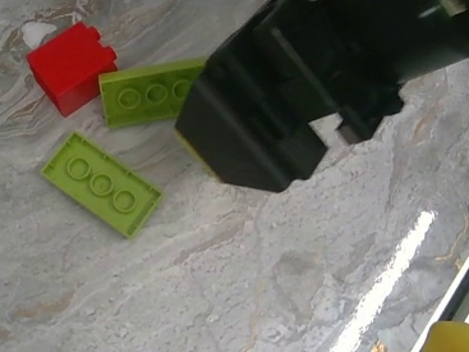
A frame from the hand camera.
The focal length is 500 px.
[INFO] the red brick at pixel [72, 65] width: 4.2cm
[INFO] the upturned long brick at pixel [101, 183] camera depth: 28.6cm
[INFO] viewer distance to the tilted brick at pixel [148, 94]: 29.2cm
